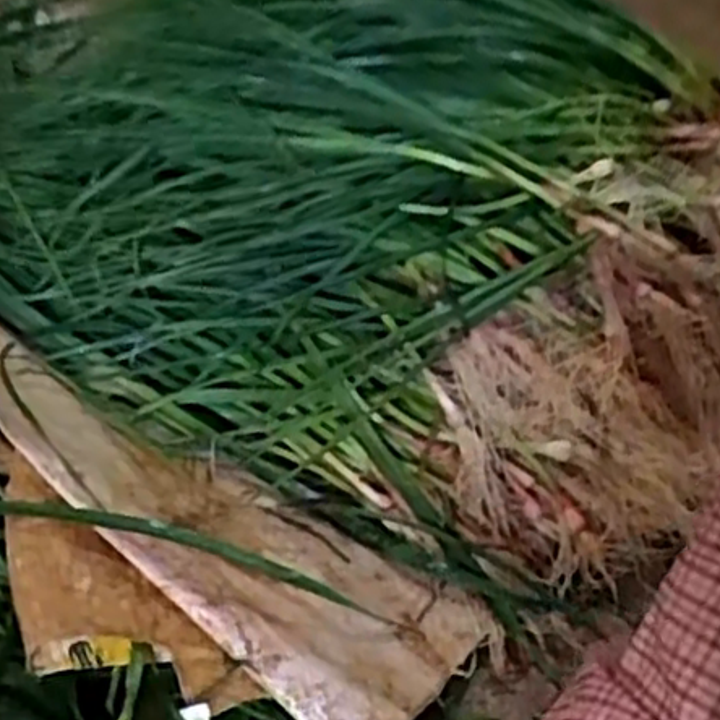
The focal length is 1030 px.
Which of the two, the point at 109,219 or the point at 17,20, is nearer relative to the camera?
the point at 109,219

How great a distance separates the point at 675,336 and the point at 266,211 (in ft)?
0.985

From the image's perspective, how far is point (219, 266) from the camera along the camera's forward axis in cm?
72.3

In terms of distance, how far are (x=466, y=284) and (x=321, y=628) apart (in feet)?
0.880

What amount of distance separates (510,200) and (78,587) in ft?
1.306

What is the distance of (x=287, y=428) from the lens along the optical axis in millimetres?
704

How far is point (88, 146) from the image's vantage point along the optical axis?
0.788 meters

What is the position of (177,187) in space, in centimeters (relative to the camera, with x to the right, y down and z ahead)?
(-12.6, -11.6, 74.8)

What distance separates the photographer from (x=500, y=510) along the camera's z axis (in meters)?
0.695

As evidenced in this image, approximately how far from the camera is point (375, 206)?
2.401ft

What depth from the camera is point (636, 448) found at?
70.0cm

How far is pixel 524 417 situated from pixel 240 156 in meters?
0.268

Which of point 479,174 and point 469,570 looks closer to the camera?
point 469,570

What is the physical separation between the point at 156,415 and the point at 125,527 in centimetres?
13.1

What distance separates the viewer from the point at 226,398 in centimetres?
70.6

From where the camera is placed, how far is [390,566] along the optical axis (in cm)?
67.7

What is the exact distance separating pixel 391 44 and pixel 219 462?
337mm

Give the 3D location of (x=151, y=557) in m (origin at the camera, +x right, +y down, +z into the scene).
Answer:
(-0.120, 0.114, 0.587)

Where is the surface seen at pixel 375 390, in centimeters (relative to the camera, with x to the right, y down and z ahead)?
(1.1, 2.2, 70.8)

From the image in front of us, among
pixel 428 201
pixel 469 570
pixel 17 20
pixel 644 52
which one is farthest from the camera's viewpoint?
pixel 17 20

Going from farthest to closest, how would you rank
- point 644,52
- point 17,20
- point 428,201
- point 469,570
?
point 17,20
point 644,52
point 428,201
point 469,570

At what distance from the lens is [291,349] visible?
728mm
